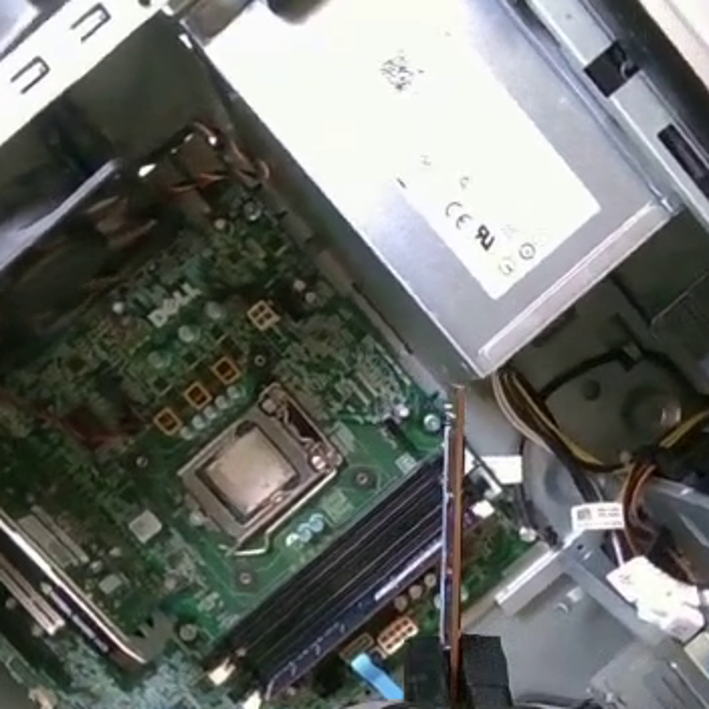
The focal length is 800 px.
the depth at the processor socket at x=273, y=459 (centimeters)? 38.1cm
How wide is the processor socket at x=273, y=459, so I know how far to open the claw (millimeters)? 68mm
